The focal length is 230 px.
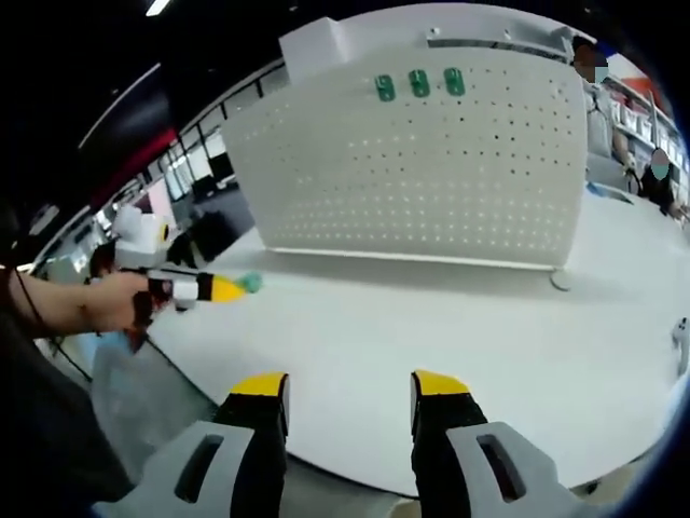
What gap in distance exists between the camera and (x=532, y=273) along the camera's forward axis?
12.59 inches

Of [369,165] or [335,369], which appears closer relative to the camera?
[335,369]

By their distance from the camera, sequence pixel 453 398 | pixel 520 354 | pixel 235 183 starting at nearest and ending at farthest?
pixel 453 398 < pixel 520 354 < pixel 235 183

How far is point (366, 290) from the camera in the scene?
39.6cm

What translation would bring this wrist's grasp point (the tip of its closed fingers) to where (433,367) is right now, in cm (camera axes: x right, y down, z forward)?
(9.4, 6.9, 12.4)

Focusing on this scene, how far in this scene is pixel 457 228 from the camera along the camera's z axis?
358mm

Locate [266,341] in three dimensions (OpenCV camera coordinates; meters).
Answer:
(-0.137, 0.123, 0.349)

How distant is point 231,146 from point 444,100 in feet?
1.506

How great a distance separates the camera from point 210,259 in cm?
266.4

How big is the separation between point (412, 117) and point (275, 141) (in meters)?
0.266

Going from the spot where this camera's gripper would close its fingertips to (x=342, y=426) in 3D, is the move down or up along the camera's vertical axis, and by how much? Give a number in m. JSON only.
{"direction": "down", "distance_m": 0.127}

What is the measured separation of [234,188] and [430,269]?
2.517m

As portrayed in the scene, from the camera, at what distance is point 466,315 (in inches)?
11.82

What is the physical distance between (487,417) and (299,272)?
0.436 m

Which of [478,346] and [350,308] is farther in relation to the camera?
[350,308]

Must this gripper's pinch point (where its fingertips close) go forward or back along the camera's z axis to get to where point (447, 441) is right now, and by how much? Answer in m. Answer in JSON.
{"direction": "back", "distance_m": 0.080}

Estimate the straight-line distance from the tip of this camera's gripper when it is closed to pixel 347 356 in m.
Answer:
0.182

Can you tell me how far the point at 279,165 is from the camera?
16.58 inches

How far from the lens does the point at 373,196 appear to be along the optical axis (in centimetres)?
38.9

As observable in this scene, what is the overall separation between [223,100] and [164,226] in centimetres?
492.2

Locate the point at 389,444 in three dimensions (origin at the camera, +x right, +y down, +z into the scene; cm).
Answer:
(4.3, 18.8, 18.8)

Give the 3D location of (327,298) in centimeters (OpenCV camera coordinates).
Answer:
(-3.9, 5.5, 40.2)

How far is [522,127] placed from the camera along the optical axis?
8.20 inches

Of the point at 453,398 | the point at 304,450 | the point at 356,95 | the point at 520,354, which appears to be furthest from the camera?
the point at 356,95

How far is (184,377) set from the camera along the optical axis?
307mm

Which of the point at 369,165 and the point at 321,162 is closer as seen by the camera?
the point at 369,165

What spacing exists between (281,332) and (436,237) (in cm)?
31.4
